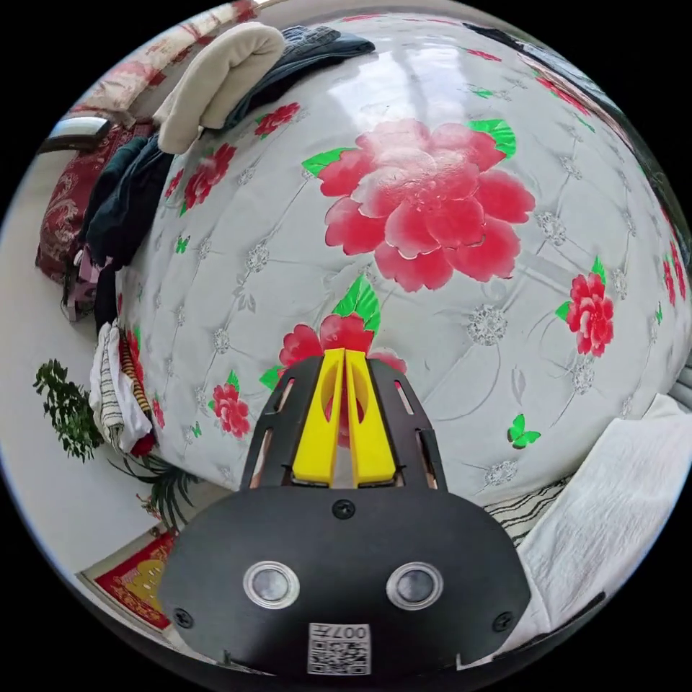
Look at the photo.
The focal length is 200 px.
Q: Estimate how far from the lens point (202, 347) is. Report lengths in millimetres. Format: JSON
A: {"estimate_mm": 261}
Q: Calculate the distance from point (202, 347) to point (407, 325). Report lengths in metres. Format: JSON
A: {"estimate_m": 0.287}
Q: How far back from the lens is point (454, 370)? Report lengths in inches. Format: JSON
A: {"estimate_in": 6.2}
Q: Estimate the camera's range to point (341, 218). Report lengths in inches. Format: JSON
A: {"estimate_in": 6.7}
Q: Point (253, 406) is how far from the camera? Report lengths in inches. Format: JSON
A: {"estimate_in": 9.3}
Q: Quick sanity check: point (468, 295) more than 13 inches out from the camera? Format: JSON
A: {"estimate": false}
